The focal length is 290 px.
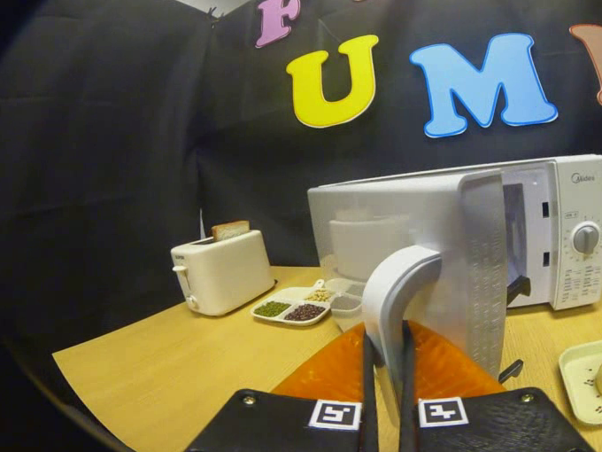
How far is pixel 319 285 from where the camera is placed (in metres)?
0.61

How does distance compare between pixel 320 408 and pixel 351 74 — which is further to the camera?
pixel 351 74

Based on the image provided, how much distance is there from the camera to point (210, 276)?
0.57 metres

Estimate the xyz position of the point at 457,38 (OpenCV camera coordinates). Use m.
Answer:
(0.361, -0.567, 0.521)

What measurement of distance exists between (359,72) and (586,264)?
0.75 metres

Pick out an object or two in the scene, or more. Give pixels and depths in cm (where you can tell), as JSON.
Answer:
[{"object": "plate", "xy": [584, 403]}, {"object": "microwave", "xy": [562, 229], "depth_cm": 23.4}, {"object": "table", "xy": [167, 377]}, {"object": "door handle", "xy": [394, 295], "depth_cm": 11.0}]

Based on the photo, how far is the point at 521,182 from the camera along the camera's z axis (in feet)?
0.92

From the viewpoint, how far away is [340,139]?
0.75 m

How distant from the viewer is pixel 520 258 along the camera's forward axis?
0.988ft

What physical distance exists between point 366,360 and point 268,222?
84.2 cm

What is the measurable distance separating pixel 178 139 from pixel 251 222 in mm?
475

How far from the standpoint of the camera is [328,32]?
736 millimetres

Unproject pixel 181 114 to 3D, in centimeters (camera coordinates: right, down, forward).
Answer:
(-50.7, -47.1, 100.3)

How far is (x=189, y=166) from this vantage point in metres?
1.04

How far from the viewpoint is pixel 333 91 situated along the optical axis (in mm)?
744

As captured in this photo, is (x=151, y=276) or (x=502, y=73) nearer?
(x=502, y=73)

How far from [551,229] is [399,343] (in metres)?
0.31

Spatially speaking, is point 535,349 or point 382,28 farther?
point 382,28
